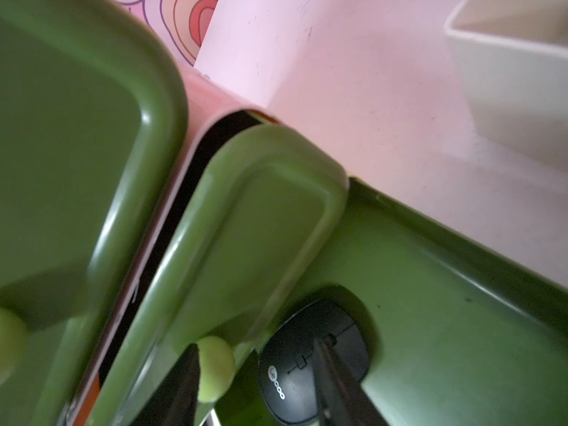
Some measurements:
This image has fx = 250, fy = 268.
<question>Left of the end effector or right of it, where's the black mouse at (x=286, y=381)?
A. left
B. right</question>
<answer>B</answer>
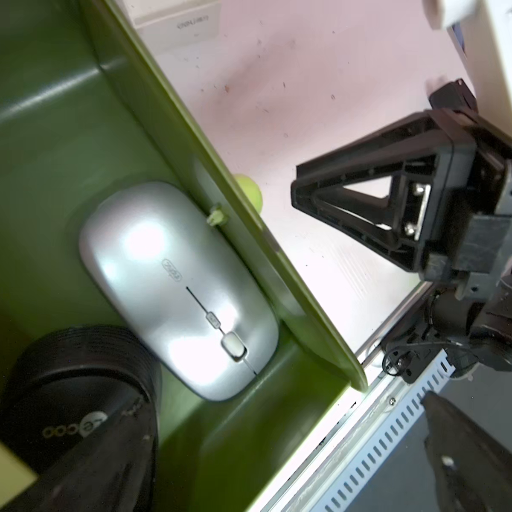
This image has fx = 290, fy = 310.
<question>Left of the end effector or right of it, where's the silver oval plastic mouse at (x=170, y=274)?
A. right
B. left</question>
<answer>B</answer>
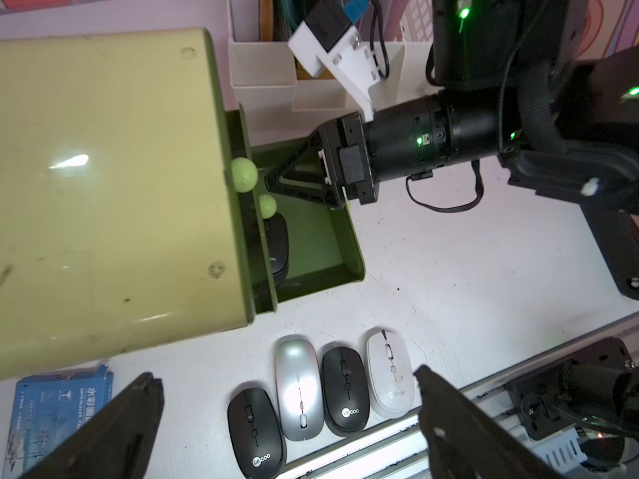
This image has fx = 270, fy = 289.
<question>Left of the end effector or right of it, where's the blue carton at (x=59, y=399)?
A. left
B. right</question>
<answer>A</answer>
